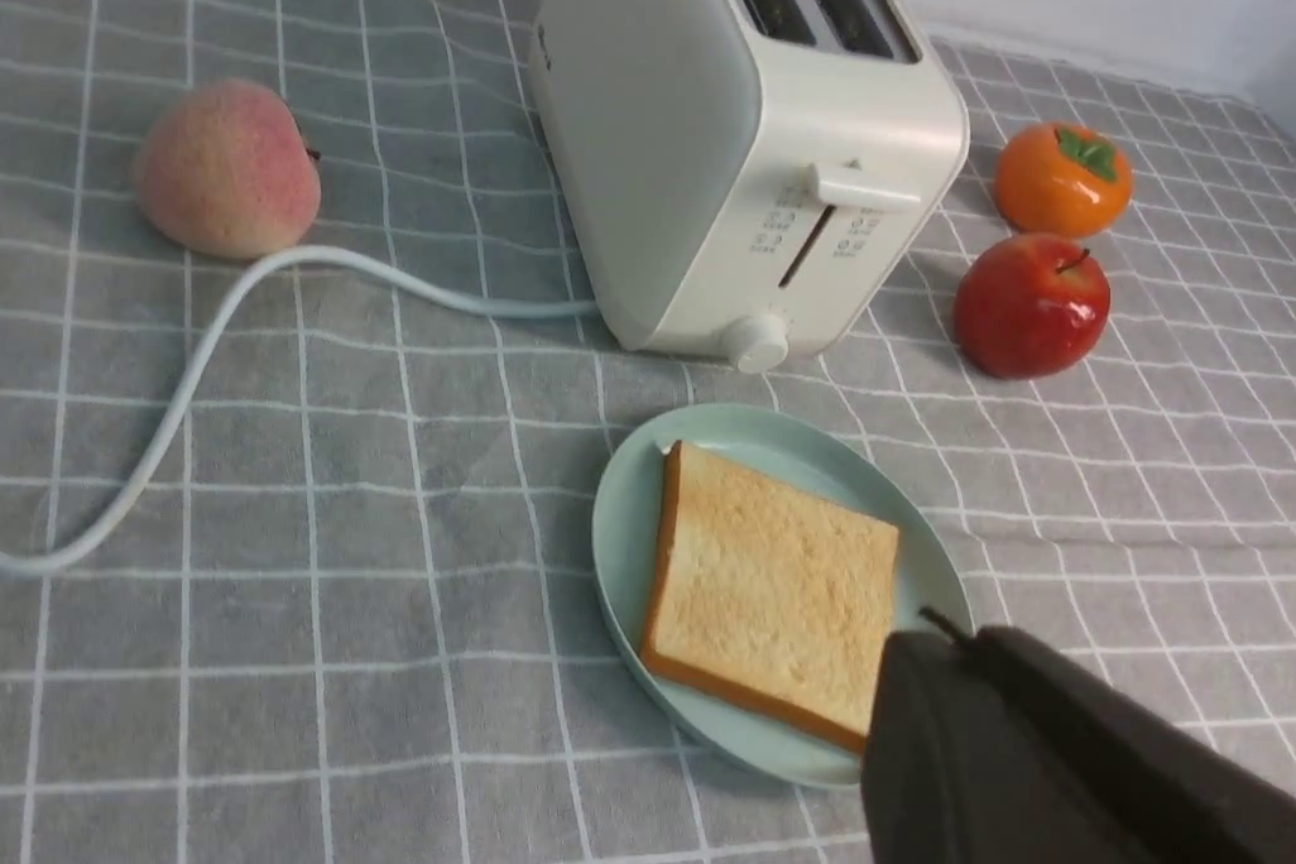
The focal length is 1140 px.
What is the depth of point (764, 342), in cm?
52.1
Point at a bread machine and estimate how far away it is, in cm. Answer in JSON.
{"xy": [748, 95], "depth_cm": 44.2}
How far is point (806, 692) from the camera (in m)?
0.437
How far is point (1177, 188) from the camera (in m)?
0.880
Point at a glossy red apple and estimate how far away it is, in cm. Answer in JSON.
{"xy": [1035, 291], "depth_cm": 59.5}
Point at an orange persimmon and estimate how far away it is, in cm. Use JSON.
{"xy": [1062, 186], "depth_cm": 69.5}
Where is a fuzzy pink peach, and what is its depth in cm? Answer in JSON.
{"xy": [226, 177], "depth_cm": 47.1}
